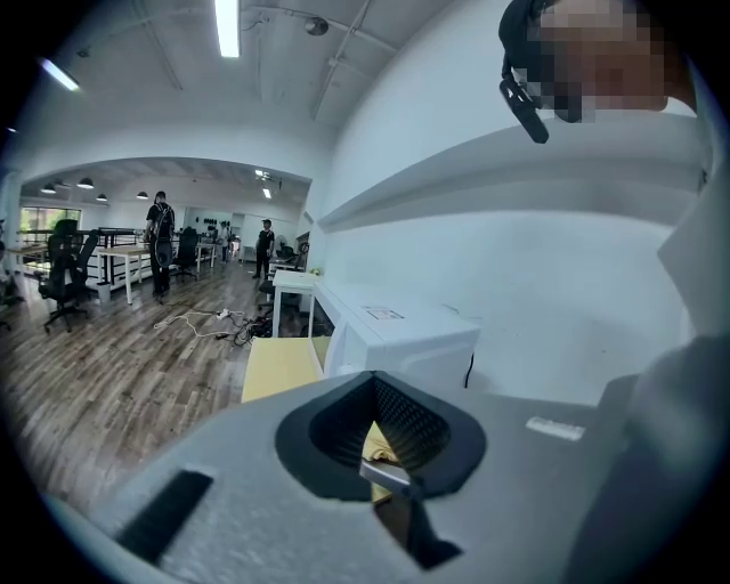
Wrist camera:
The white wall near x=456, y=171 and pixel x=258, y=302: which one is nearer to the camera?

The white wall near x=456, y=171

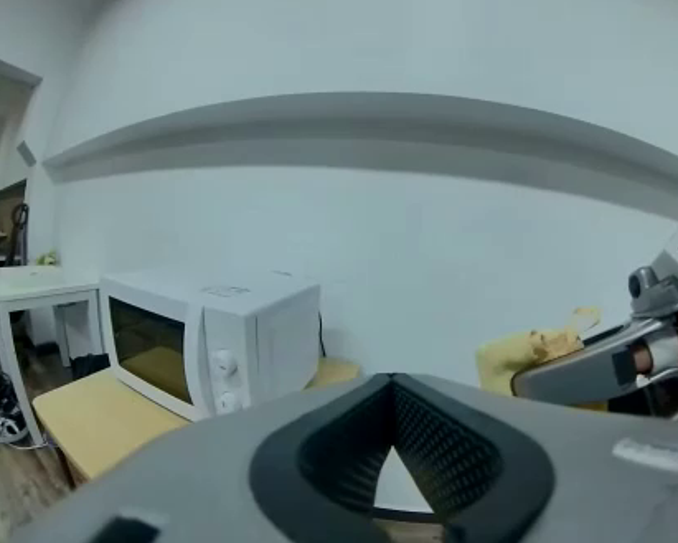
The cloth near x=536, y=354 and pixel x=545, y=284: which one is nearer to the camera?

The cloth near x=536, y=354

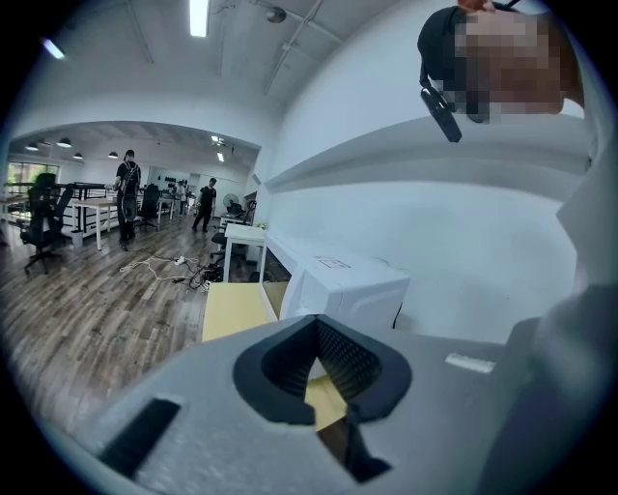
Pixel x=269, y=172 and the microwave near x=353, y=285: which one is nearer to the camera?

The microwave near x=353, y=285

